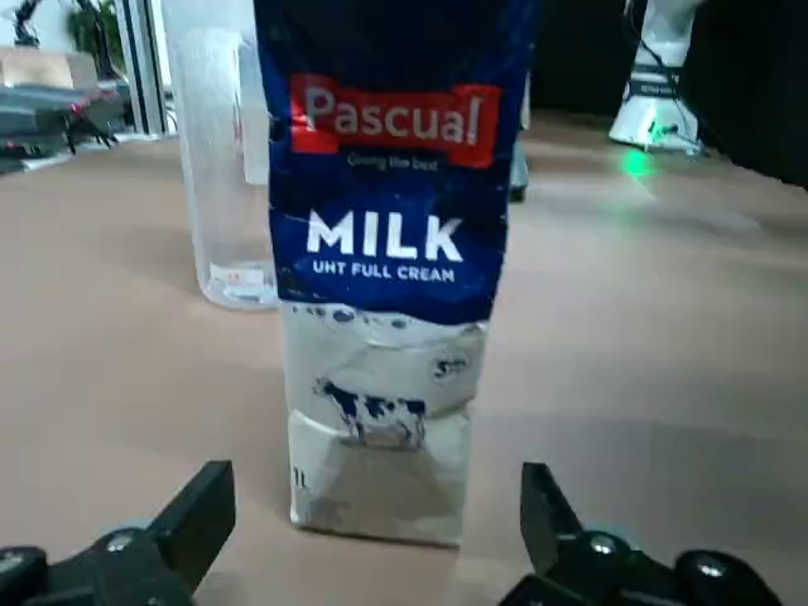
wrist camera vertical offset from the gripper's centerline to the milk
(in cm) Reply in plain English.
In the gripper's frame, the milk sits relative to its pointing line, up or down, at 6cm up.
